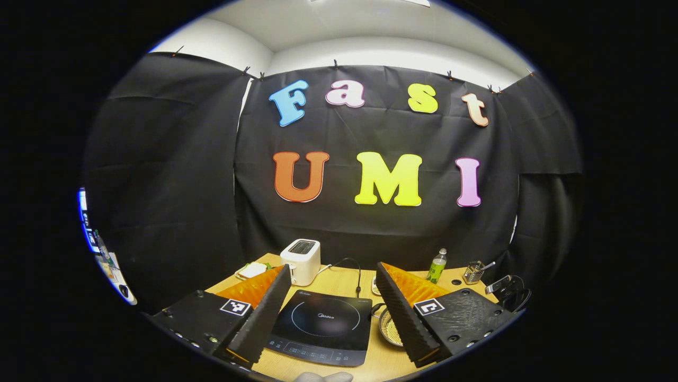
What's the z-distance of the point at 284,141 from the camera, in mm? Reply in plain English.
From the lens, the point at 284,141 is about 889 mm away.
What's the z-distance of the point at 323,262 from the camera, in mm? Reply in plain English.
From the lens, the point at 323,262 is about 846 mm away.
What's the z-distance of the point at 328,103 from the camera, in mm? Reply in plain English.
From the lens, the point at 328,103 is about 841 mm away.
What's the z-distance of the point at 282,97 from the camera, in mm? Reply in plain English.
From the lens, the point at 282,97 is about 881 mm away.
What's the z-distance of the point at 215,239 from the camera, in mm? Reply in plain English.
From the lens, the point at 215,239 is about 732 mm away.
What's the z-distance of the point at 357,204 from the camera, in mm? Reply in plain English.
From the lens, the point at 357,204 is about 832 mm away.
